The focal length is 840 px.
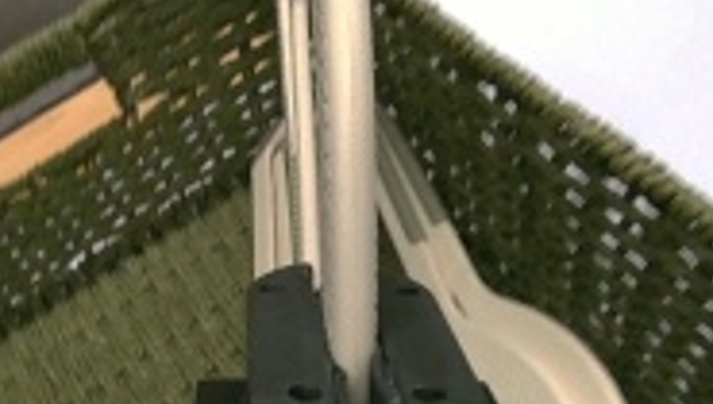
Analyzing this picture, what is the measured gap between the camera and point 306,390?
0.081 meters

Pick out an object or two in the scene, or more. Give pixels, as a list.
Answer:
- cream hanger (344, 59)

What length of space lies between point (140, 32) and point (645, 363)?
0.216m

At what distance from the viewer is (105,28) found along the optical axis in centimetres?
31.5

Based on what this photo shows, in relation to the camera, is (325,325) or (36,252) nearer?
(325,325)

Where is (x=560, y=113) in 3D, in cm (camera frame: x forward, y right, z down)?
(23.4, 5.3, -2.3)

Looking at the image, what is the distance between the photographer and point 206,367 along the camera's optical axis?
333mm

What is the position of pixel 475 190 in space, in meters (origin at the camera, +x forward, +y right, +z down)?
(0.301, 0.040, -0.003)

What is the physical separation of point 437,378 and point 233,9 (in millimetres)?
284

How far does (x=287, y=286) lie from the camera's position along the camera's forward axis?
10.9cm

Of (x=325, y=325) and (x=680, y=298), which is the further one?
(x=680, y=298)

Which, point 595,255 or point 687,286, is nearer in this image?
point 687,286

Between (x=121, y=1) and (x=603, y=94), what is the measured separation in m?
0.219

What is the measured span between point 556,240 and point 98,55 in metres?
0.181

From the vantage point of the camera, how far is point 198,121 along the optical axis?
0.366 meters

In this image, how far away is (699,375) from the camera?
0.799 feet

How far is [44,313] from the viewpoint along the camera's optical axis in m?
0.362

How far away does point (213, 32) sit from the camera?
347mm
